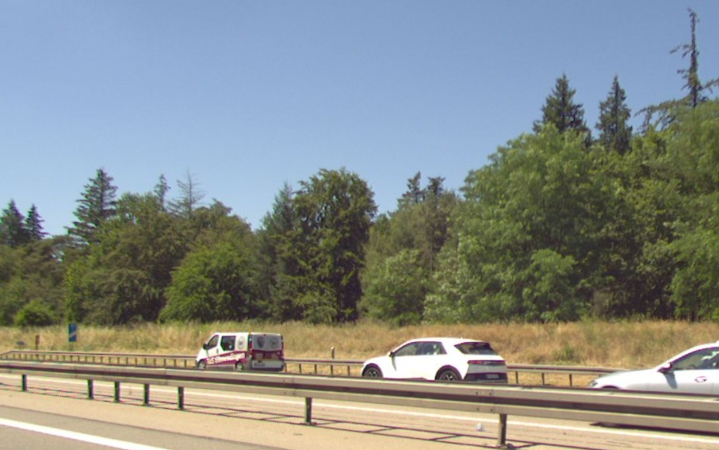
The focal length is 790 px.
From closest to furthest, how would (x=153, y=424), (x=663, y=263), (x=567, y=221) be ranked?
1. (x=153, y=424)
2. (x=663, y=263)
3. (x=567, y=221)

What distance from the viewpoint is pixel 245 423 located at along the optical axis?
13.6 m

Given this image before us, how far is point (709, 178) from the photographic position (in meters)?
43.7

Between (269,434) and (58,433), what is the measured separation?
3321 mm

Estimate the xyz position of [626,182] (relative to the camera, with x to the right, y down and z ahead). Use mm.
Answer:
(16520, -2644, 47848)

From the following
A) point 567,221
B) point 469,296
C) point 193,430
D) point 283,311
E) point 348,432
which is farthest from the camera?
point 283,311

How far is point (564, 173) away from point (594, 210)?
15.9 ft

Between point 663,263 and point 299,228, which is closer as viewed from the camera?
point 663,263

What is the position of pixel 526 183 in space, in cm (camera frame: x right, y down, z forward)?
(914, -222, 4289)

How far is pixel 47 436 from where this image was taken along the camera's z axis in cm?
1215

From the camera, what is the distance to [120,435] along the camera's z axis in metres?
11.9

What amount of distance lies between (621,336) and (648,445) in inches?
922

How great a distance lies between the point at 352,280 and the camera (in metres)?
75.7

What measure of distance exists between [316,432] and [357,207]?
6793 cm

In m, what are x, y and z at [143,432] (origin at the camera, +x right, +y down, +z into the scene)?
(-3.18, 3.02, 12.09)

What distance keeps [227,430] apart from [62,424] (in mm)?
3351

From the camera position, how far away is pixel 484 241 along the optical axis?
52.1m

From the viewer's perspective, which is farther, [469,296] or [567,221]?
[469,296]

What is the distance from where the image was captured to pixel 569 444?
9874 mm

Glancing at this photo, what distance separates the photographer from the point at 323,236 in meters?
76.6

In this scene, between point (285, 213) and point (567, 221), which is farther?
point (285, 213)

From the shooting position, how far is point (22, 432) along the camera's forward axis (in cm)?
1273

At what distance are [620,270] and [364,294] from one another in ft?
97.6
